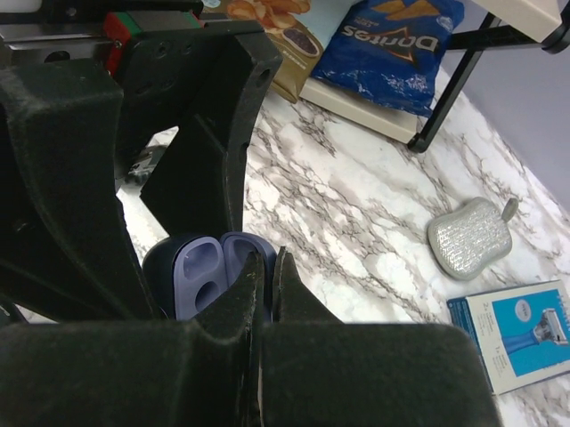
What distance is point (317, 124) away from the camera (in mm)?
480

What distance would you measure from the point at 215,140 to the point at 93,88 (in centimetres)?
6.4

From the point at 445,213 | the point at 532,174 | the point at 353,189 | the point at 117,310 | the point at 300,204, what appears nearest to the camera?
the point at 117,310

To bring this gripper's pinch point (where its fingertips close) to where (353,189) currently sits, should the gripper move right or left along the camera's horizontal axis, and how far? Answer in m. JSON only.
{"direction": "right", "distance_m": 0.093}

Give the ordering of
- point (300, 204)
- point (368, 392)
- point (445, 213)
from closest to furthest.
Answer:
point (368, 392)
point (300, 204)
point (445, 213)

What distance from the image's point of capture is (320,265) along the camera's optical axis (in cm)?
40.9

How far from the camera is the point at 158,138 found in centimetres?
39.2

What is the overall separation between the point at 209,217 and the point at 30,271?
0.066m

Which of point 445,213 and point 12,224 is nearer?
point 12,224

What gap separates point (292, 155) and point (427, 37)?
0.800 ft

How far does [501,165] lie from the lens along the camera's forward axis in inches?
23.22

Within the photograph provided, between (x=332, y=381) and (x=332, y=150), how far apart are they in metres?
0.458

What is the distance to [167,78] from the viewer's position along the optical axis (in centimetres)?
10.8

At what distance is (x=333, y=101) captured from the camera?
18.55 inches

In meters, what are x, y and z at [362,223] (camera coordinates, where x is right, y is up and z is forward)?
(0.096, -0.011, 0.449)

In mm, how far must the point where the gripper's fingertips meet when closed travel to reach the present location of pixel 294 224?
267

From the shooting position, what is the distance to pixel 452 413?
29mm

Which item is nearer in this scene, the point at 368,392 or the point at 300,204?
the point at 368,392

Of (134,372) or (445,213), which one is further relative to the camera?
(445,213)

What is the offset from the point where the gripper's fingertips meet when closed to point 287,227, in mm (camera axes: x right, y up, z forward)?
(6, 6, 262)

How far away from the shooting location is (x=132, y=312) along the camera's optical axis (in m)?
0.115

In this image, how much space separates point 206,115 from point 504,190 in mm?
584

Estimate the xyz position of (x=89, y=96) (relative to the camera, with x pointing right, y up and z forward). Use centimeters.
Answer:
(-4.0, 2.4, 7.0)

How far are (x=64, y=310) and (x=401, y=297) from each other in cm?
38.2

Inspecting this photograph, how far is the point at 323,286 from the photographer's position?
0.401 metres

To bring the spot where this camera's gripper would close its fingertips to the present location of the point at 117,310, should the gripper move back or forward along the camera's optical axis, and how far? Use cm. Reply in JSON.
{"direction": "back", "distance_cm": 3.6}

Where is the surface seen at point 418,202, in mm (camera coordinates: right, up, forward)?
(185, 18, 495)
